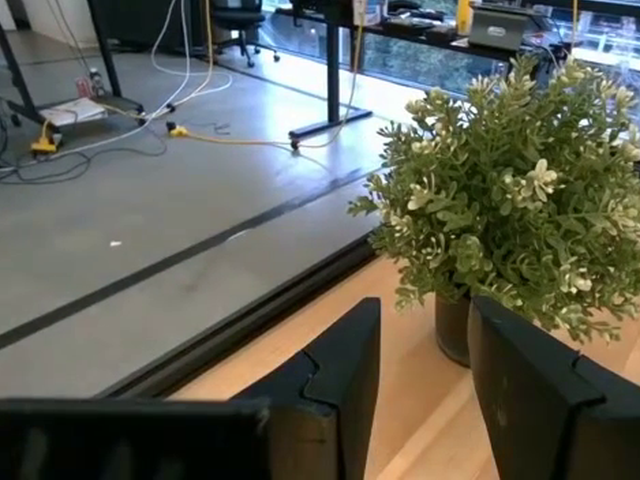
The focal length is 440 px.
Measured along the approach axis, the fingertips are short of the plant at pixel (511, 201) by 12.6 centimeters.
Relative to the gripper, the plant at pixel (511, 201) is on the right.
